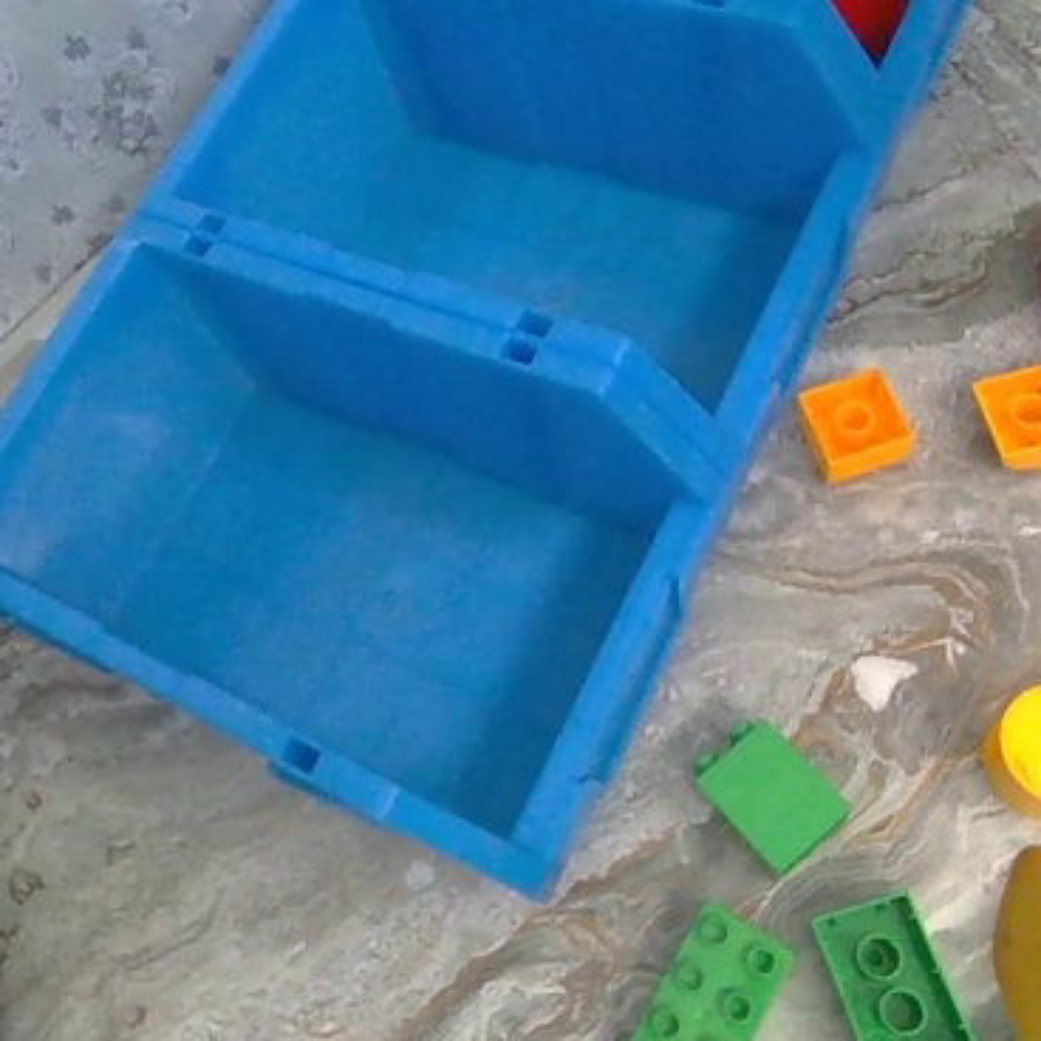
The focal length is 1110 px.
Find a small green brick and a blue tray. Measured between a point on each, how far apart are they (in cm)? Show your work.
Small green brick: pixel (719, 991), depth ≈ 35.0 cm
Blue tray: pixel (371, 454), depth ≈ 48.1 cm
Gap in the image plane ≈ 21.0 cm
Depth gap = 48.1 − 35.0 = 13.1 cm
Straight-line distance = √(gap in the image plane² + depth gap²) = √(21.0² + 13.1²) = 24.8 cm
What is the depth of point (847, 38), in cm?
39.0
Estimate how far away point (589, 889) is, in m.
0.390
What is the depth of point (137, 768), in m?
0.457
